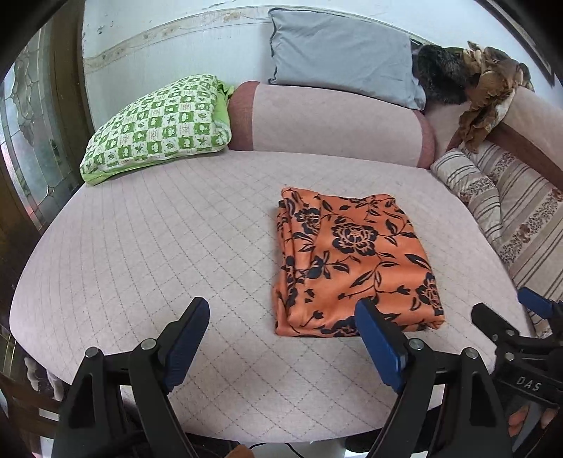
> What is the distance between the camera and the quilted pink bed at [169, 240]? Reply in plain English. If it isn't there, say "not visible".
Depth: 35.5cm.
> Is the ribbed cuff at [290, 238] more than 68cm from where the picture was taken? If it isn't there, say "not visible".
not visible
